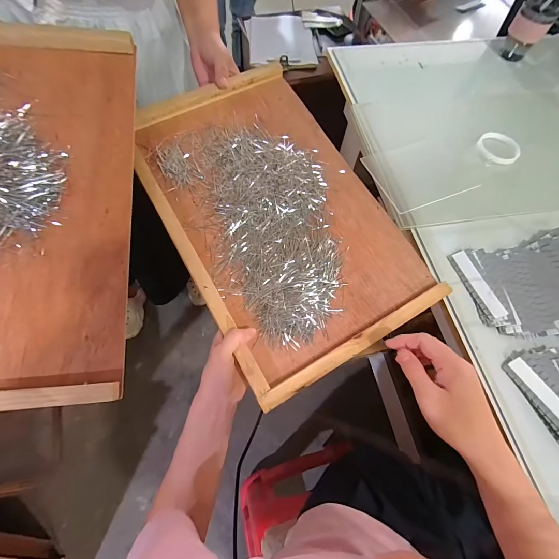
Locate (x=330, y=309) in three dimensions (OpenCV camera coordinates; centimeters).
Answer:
(6.8, 4.1, 41.7)

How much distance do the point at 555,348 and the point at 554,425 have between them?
0.12 m

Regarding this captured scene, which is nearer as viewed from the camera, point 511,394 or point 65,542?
point 511,394

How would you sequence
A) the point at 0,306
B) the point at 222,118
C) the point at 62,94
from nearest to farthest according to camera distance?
1. the point at 0,306
2. the point at 62,94
3. the point at 222,118

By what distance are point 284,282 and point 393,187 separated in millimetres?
354

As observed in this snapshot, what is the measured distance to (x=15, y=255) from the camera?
1.176ft

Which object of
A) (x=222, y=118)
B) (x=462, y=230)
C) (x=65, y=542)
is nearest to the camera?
(x=222, y=118)

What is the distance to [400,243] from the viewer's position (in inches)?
18.41

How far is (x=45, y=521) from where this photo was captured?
0.95m

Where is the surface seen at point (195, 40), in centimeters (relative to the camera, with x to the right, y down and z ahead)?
(-14.3, -41.0, 53.3)

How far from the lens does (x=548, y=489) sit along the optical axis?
1.338 feet

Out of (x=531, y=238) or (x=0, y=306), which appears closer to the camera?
(x=0, y=306)

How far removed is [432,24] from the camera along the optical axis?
117.5cm

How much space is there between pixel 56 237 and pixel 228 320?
228mm

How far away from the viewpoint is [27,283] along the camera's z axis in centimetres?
35.6

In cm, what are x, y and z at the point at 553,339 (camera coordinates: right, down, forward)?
(43.5, 9.6, 49.4)

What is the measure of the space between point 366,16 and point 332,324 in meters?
1.36

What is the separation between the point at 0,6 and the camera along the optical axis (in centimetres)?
40.4

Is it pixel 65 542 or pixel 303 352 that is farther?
pixel 65 542

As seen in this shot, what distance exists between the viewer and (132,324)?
1.24m

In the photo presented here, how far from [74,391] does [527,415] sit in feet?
1.91

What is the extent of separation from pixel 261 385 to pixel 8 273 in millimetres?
316

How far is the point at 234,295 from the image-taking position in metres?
0.42
